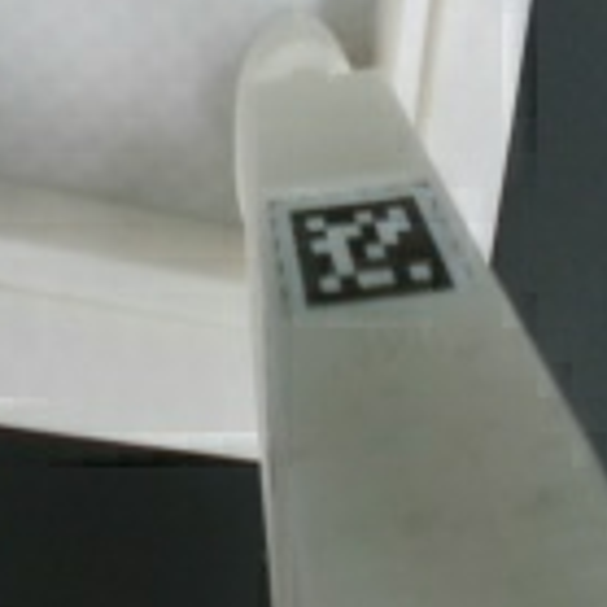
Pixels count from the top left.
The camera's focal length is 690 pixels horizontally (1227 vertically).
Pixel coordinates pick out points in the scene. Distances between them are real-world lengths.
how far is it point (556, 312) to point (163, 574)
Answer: Roughly 12.9 cm
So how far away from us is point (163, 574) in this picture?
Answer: Roughly 21.4 cm
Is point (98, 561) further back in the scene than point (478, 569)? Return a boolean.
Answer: True
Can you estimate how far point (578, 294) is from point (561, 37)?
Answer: Roughly 4.5 cm
